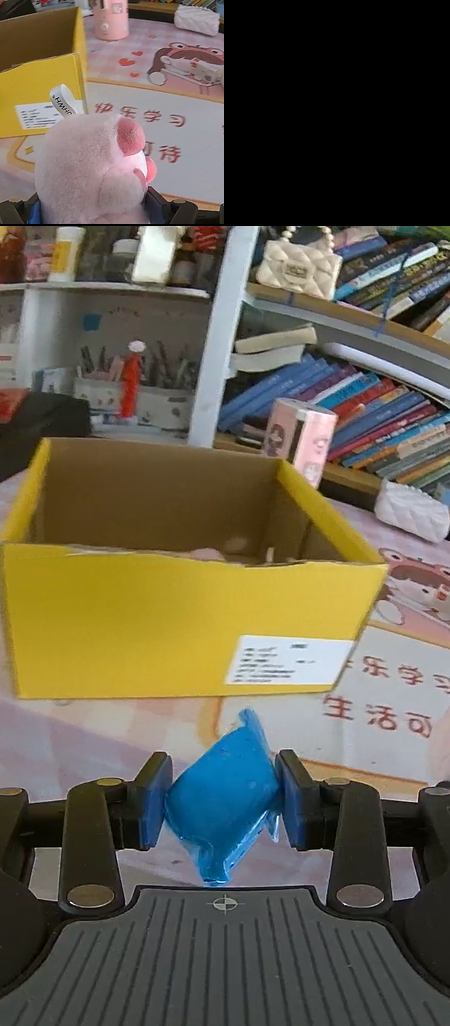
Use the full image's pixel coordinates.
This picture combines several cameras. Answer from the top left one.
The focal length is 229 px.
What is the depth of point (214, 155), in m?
0.267
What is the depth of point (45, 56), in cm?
44.6
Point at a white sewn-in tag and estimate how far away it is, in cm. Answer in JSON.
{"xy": [63, 102], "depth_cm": 12.5}
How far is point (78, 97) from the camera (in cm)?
27.5
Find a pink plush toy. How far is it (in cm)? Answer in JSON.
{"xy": [95, 178], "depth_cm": 10.3}
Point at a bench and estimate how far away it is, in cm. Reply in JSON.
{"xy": [211, 129], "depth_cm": 29.8}
